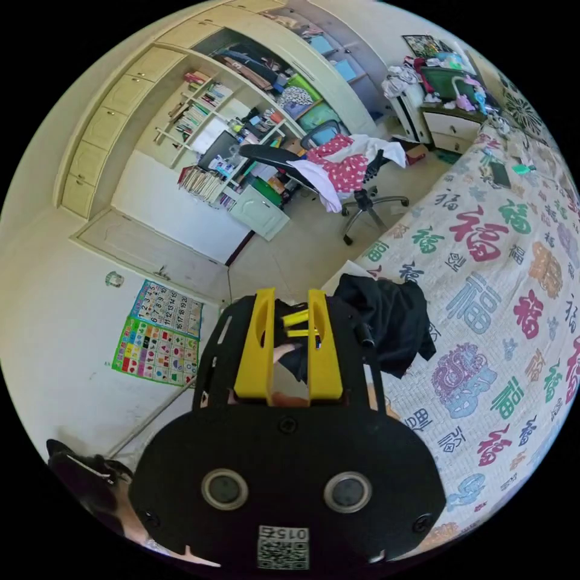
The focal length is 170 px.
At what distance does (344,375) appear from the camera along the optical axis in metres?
0.064

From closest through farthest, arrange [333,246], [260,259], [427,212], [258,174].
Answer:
1. [427,212]
2. [333,246]
3. [258,174]
4. [260,259]

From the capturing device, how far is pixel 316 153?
2.671 ft

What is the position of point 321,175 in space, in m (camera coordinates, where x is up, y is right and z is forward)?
(0.572, 0.146, 0.690)

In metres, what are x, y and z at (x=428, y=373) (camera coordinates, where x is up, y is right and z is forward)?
(-0.181, 0.320, 0.291)

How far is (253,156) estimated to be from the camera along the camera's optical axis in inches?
26.06

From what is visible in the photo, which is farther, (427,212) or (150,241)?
(150,241)

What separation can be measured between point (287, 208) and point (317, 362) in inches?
95.79

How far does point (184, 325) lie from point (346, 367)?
5.898 ft

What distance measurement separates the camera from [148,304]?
1.269 meters

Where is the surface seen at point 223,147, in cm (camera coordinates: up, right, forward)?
(167.4, -76.7, 141.0)

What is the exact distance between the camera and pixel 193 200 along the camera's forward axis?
6.185ft

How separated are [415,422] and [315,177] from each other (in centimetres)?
97.4

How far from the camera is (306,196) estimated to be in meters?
1.966

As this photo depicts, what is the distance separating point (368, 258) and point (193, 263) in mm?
2379

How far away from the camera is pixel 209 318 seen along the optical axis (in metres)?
1.835

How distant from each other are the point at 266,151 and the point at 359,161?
0.528 meters

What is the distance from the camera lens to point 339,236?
1323 millimetres

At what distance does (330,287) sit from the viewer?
539 mm

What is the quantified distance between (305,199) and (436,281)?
2.003m

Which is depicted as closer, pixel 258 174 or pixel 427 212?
pixel 427 212

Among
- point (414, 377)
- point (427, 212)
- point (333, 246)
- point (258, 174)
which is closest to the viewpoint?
point (414, 377)

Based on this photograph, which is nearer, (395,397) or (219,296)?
(395,397)
